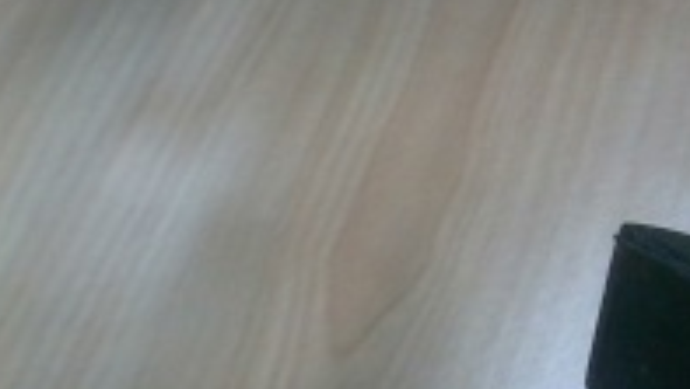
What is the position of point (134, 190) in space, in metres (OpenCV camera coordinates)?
(-0.056, -0.001, 0.196)

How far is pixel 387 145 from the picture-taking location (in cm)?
20.8

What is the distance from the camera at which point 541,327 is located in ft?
0.611

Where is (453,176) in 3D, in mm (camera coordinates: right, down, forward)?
(27, -4, 204)

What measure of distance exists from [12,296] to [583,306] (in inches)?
5.42

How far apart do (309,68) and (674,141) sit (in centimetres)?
9.5

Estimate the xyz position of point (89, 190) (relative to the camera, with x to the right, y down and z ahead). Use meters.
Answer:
(-0.068, -0.001, 0.195)

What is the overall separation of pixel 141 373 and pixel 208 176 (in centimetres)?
5.5

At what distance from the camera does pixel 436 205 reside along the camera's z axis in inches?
7.88

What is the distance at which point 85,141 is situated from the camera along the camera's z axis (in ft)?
0.665

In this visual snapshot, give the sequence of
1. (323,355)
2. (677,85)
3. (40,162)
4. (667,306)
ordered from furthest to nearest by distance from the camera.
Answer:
(677,85) → (40,162) → (323,355) → (667,306)

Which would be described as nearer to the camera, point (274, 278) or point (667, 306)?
point (667, 306)

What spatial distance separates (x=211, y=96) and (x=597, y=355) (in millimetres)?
137

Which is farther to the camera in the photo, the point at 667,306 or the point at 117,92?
the point at 117,92

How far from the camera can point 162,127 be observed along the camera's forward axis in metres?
0.207

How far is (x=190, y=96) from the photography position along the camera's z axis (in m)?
0.212

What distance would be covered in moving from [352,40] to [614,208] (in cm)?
8.2

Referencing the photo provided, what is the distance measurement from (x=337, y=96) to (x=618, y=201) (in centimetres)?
7.5

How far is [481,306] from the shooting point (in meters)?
0.188

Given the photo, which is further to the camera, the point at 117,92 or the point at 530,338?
the point at 117,92

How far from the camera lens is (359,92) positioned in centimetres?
21.6

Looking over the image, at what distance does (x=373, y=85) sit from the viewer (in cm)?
21.7

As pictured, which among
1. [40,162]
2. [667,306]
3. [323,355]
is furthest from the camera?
[40,162]
